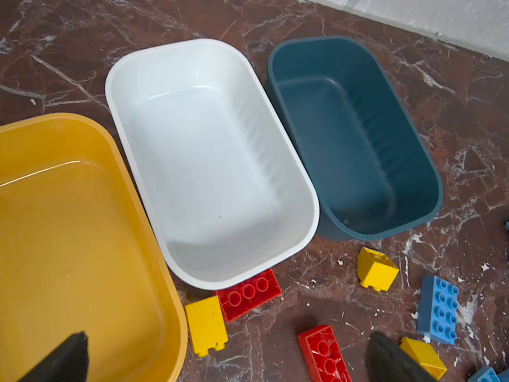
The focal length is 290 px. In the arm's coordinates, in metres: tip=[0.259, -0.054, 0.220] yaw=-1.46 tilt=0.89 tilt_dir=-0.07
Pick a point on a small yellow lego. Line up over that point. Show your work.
Small yellow lego: pixel (206, 322)
Spot straight below the gripper: (181, 333)
Gap right in the picture ≈ 0.025 m
Gap up in the picture ≈ 0.007 m
Picture right, in the arm's axes = (cos(yaw), sin(yaw)) = (cos(-1.46), sin(-1.46)) = (0.111, -0.994)
Picture up, in the arm's axes = (-sin(yaw), cos(yaw)) = (0.994, 0.111)
Move = gap right × picture right + gap up × picture up = 0.025 × (0.111, -0.994) + 0.007 × (0.994, 0.111) = (0.010, -0.024) m
New position = tip + move = (0.259, -0.054) + (0.010, -0.024) = (0.269, -0.078) m
Length of the move = √(0.010² + (-0.024)²) = 0.026 m
Lined up before the move (within 0.02 m)? 0.026 ≥ 0.02, so no
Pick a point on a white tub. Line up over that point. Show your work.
White tub: pixel (223, 181)
Spot straight below the gripper: (181, 333)
Gap right in the picture ≈ 0.047 m
Gap up in the picture ≈ 0.152 m
Picture right, in the arm's axes = (cos(yaw), sin(yaw)) = (cos(-1.46), sin(-1.46)) = (0.111, -0.994)
Picture up, in the arm's axes = (-sin(yaw), cos(yaw)) = (0.994, 0.111)
Move = gap right × picture right + gap up × picture up = 0.047 × (0.111, -0.994) + 0.152 × (0.994, 0.111) = (0.156, -0.030) m
New position = tip + move = (0.259, -0.054) + (0.156, -0.030) = (0.415, -0.084) m
Length of the move = √(0.156² + (-0.030)²) = 0.159 m
Lined up before the move (within 0.02 m)? 0.159 ≥ 0.02, so no
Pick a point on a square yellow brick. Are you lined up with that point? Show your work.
Square yellow brick: pixel (377, 268)
Spot straight below the gripper: (181, 333)
Gap right in the picture ≈ 0.219 m
Gap up in the picture ≈ 0.057 m
Picture right, in the arm's axes = (cos(yaw), sin(yaw)) = (cos(-1.46), sin(-1.46)) = (0.111, -0.994)
Picture up, in the arm's axes = (-sin(yaw), cos(yaw)) = (0.994, 0.111)
Move = gap right × picture right + gap up × picture up = 0.219 × (0.111, -0.994) + 0.057 × (0.994, 0.111) = (0.081, -0.211) m
New position = tip + move = (0.259, -0.054) + (0.081, -0.211) = (0.340, -0.265) m
Length of the move = √(0.081² + (-0.211)²) = 0.226 m
Lined up (within 0.02 m)? 0.226 ≥ 0.02, so no
